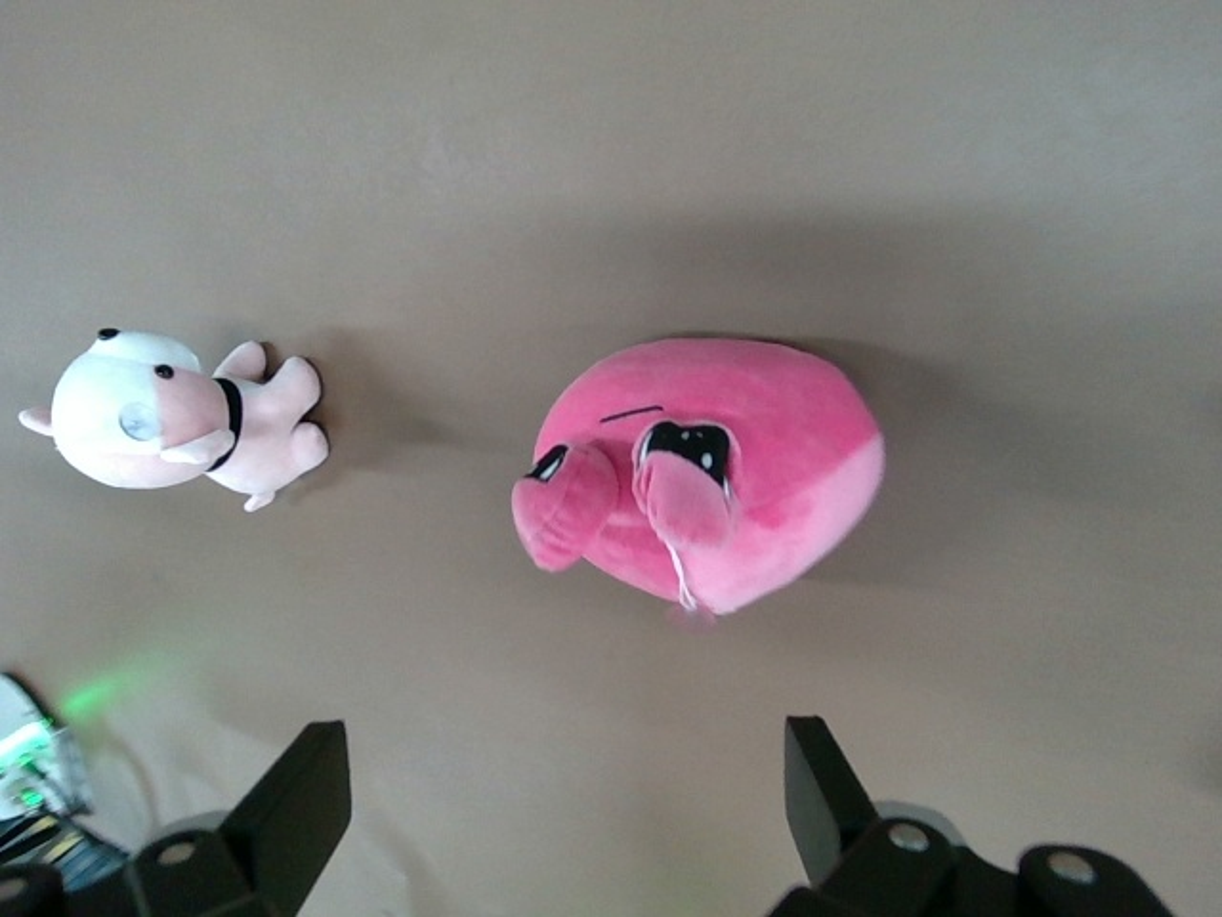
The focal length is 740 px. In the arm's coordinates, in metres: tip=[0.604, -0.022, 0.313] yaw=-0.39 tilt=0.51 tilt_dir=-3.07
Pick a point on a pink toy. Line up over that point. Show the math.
Pink toy: pixel (707, 467)
Where the gripper would land: (779, 467)
Error right in the image ≈ -0.019 m
Error up in the image ≈ 0.010 m
Image right, in the arm's axes = (cos(yaw), sin(yaw)) = (cos(-0.39), sin(-0.39)) = (0.925, -0.380)
Image up, in the arm's axes = (-sin(yaw), cos(yaw)) = (0.380, 0.925)
Move = error right · image right + error up · image up = -0.019 · (0.925, -0.380) + 0.010 · (0.380, 0.925) = (-0.014, 0.016) m
New position = tip + move = (0.604, -0.022) + (-0.014, 0.016) = (0.590, -0.006) m
Length of the move = √((-0.014)² + 0.016²) = 0.021 m
Lined up already (within 0.02 m)? 0.021 ≥ 0.02, so no
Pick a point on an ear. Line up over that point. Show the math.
Ear: pixel (210, 447)
Where the gripper would land: (779, 467)
Error right in the image ≈ -0.371 m
Error up in the image ≈ -0.037 m (measured in the arm's xy plane; from this camera angle, the point appears above the landing spot)
Image right, in the arm's axes = (cos(yaw), sin(yaw)) = (cos(-0.39), sin(-0.39)) = (0.925, -0.380)
Image up, in the arm's axes = (-sin(yaw), cos(yaw)) = (0.380, 0.925)
Move = error right · image right + error up · image up = -0.371 · (0.925, -0.380) + (-0.037) · (0.380, 0.925) = (-0.357, 0.107) m
New position = tip + move = (0.604, -0.022) + (-0.357, 0.107) = (0.247, 0.085) m
Length of the move = √((-0.357)² + 0.107²) = 0.373 m
Lined up already (within 0.02 m)? 0.373 ≥ 0.02, so no
